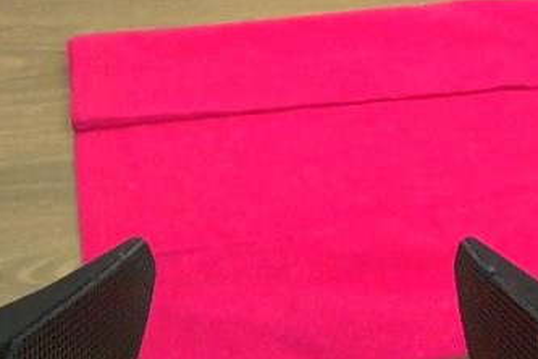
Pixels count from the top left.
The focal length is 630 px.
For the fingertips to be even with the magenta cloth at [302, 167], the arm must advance 0.191 meters.
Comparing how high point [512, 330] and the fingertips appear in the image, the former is lower.
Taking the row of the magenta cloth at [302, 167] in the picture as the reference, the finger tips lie below it.
